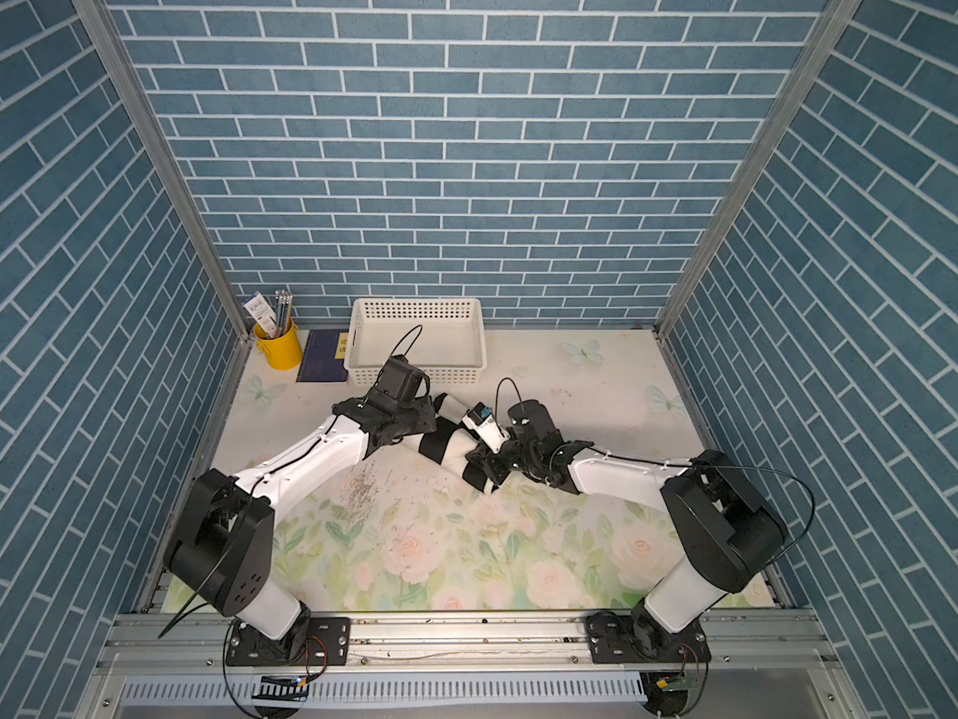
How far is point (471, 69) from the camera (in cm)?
78.4
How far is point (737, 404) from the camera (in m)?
0.977
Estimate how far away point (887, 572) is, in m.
0.653
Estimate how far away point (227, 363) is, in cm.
120.0
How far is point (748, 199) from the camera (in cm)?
94.4
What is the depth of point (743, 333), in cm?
95.3
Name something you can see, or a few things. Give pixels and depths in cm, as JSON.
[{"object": "yellow pen cup", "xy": [283, 351], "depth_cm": 107.9}, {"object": "white paper tag in cup", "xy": [258, 307], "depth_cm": 105.4}, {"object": "pens in cup", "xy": [284, 299], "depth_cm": 104.7}, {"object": "aluminium front rail", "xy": [132, 645], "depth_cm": 76.1}, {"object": "dark blue notebook", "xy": [318, 362], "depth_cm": 113.8}]
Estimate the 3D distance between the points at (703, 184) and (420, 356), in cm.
75.4
